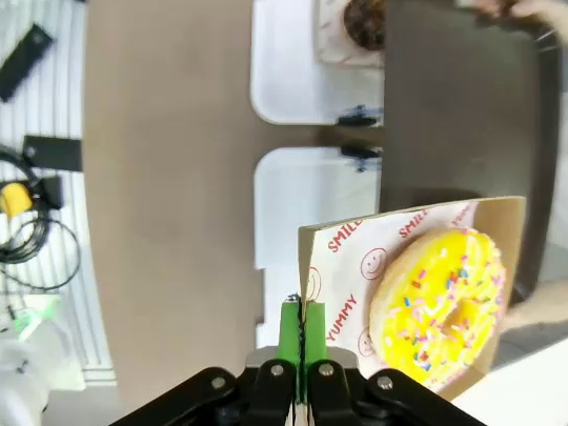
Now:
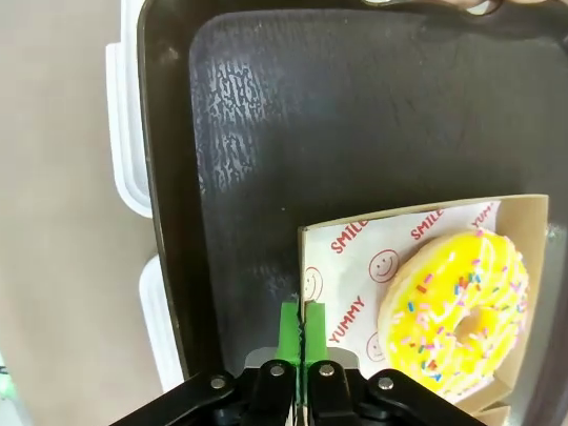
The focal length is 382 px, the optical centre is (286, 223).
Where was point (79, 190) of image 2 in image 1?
[209, 99]
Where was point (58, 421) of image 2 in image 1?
[134, 316]
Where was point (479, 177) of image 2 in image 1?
[492, 93]
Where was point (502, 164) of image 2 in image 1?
[501, 90]
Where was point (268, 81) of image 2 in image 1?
[419, 32]
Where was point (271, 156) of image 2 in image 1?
[419, 63]
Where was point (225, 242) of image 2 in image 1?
[400, 97]
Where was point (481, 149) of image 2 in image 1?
[493, 81]
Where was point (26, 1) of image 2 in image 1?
out of view
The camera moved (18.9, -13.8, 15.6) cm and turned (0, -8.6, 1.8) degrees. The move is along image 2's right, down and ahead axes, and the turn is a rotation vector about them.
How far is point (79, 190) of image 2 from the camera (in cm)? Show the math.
Match in image 1: (209, 99)
Lens distortion: too large to triangulate
Depth by eye ≈ 37.3 cm
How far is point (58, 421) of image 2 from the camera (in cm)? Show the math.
Match in image 1: (134, 316)
Lens distortion: too large to triangulate
Depth by eye ≈ 44.3 cm
